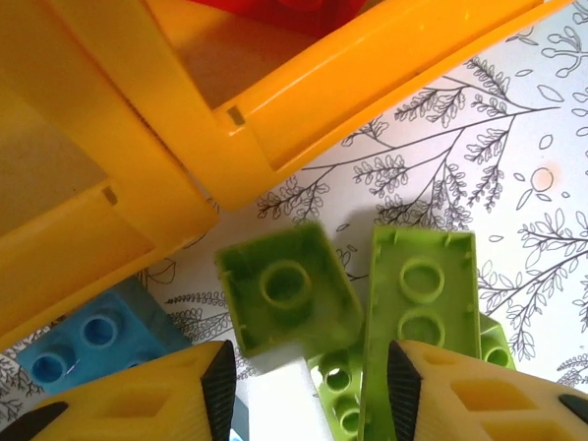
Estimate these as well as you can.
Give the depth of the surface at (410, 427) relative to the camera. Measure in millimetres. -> 76 millimetres.
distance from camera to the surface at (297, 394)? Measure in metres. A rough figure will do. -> About 0.13 metres from the camera.
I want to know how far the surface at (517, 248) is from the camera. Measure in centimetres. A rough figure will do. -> Depth: 14 centimetres.
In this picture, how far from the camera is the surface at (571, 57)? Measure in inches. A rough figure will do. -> Close to 5 inches.
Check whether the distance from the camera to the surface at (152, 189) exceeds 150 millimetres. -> No
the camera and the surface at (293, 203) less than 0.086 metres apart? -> No
